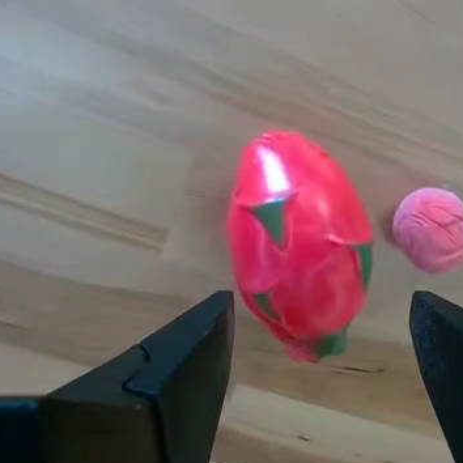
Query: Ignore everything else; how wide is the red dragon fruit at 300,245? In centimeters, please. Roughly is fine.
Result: It's about 4 cm across.
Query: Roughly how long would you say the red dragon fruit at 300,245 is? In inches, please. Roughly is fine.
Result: That's around 3 in.
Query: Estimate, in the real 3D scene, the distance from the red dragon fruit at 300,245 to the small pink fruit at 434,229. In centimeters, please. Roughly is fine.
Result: Roughly 5 cm in a straight line.
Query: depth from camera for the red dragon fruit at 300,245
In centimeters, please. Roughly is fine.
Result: Depth: 12 cm.
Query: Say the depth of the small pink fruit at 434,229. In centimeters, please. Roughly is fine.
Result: I'd estimate 15 cm.
